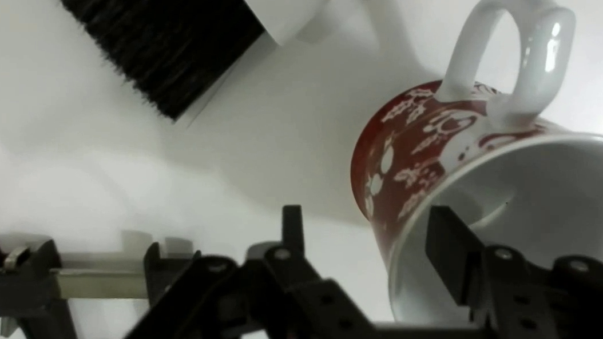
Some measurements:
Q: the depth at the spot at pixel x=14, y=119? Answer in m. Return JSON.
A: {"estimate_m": 0.202}
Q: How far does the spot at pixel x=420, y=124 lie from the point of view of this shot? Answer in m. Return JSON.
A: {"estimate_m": 0.170}
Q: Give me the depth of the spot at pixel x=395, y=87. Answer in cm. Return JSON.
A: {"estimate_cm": 20.7}
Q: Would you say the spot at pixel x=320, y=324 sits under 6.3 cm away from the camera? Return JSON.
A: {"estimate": false}
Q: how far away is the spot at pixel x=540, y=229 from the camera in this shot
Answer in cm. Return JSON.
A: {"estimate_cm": 20.4}
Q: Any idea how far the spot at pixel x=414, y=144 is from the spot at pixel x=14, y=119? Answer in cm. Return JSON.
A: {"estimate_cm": 18.9}
